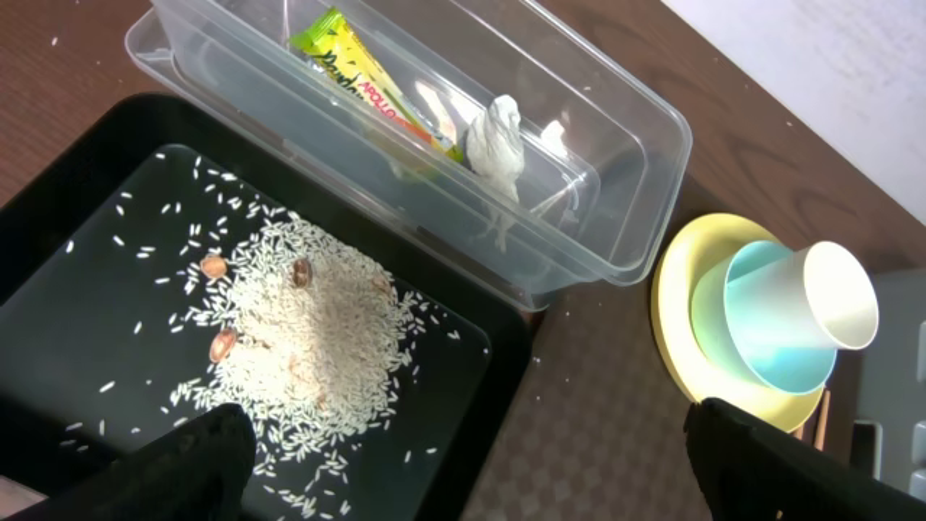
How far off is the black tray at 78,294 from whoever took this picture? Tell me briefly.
25.0 centimetres.

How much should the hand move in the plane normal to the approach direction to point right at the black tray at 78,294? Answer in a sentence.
You'd move 20.8 centimetres left and 5.4 centimetres down.

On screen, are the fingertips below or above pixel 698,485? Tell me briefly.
The fingertips appear above pixel 698,485 in the image.

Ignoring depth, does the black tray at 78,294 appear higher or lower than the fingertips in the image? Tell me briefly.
The black tray at 78,294 is higher in the image.

